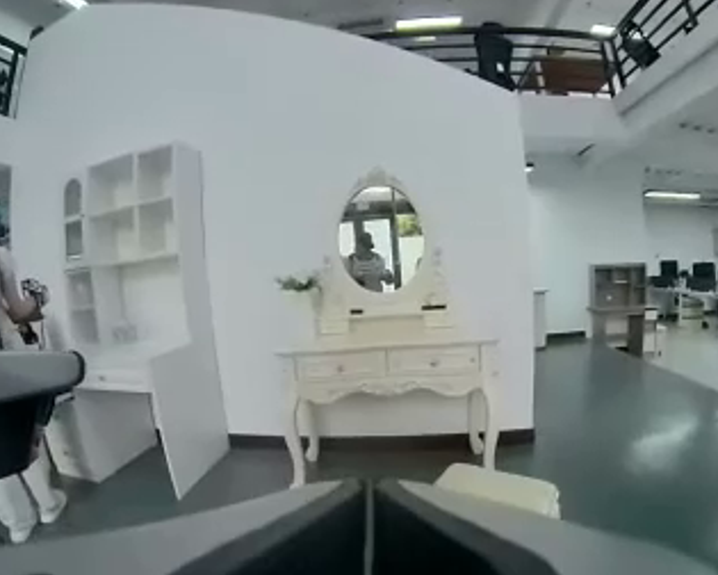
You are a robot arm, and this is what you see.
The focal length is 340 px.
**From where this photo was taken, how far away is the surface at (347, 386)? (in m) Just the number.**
1.44

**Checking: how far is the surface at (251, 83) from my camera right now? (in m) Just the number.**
1.93

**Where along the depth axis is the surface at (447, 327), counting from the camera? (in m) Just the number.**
1.67

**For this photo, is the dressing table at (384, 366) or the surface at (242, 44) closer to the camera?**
dressing table at (384, 366)

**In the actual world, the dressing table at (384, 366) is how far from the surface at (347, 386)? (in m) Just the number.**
0.18

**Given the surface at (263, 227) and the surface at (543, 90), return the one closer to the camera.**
surface at (263, 227)

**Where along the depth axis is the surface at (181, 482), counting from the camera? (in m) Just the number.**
1.51

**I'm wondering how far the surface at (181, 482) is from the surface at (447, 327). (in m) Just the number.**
1.59

